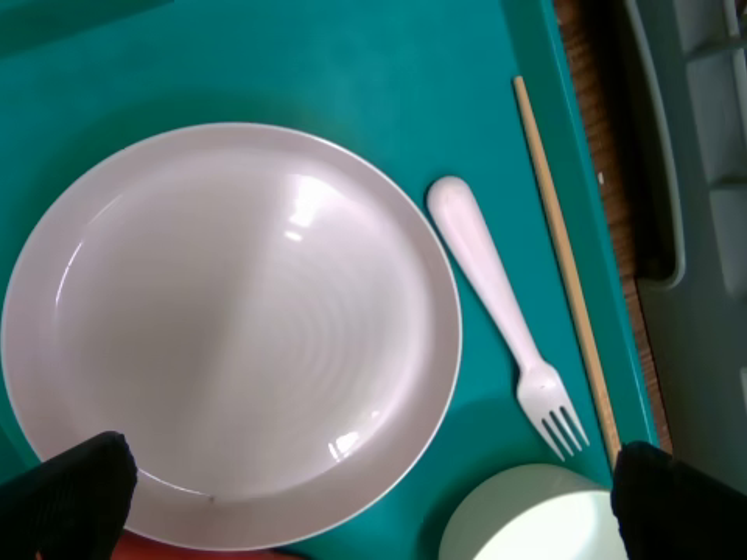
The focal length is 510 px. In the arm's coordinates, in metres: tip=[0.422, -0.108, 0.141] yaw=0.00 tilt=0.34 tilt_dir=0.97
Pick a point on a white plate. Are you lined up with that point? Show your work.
White plate: pixel (234, 308)
Where the gripper would land: (311, 302)
Error right in the picture ≈ -0.034 m
Error up in the picture ≈ -0.001 m
Picture right, in the arm's axes = (cos(yaw), sin(yaw)) = (cos(0.00), sin(0.00)) = (1.000, 0.000)
Picture up, in the arm's axes = (-sin(yaw), cos(yaw)) = (0.000, 1.000)
Move = error right · picture right + error up · picture up = -0.034 · (1.000, 0.000) + (-0.001) · (0.000, 1.000) = (-0.034, -0.001) m
Target = tip + move = (0.422, -0.108) + (-0.034, -0.001) = (0.388, -0.109) m
Distance to move = √((-0.034)² + (-0.001)²) = 0.034 m
Lined up (within 0.02 m)? 0.034 ≥ 0.02, so no
